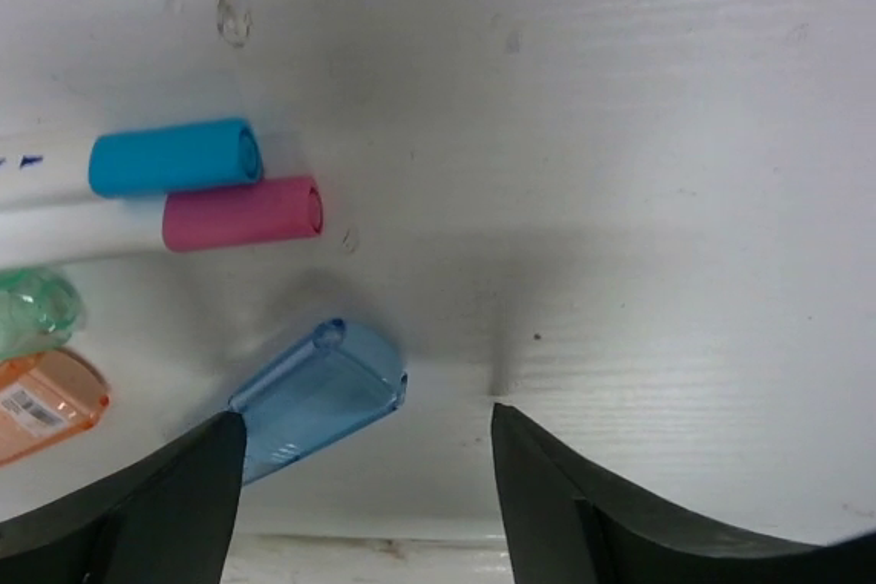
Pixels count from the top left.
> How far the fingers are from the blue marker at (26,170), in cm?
9.0
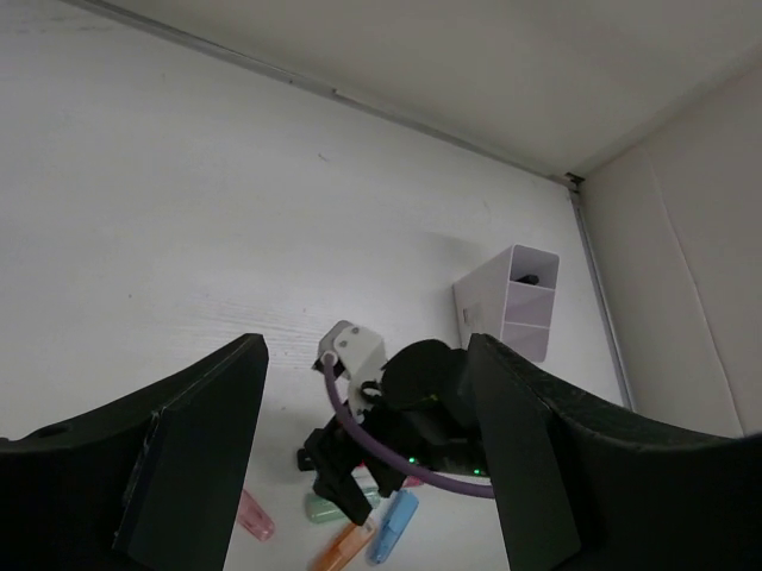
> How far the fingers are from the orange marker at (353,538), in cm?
42.5
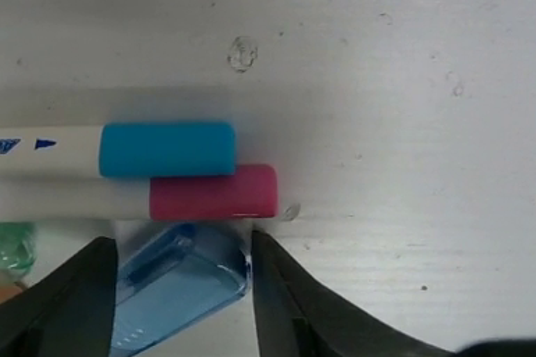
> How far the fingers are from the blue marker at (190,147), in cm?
3.6
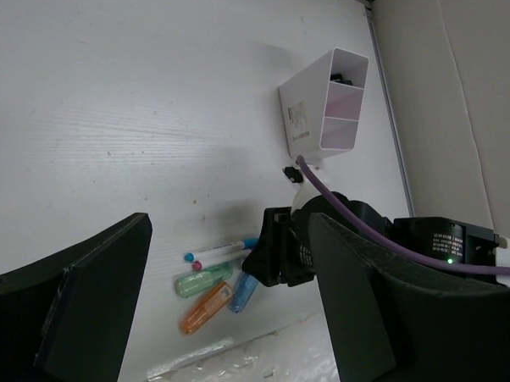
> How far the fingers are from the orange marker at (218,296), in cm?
32.7
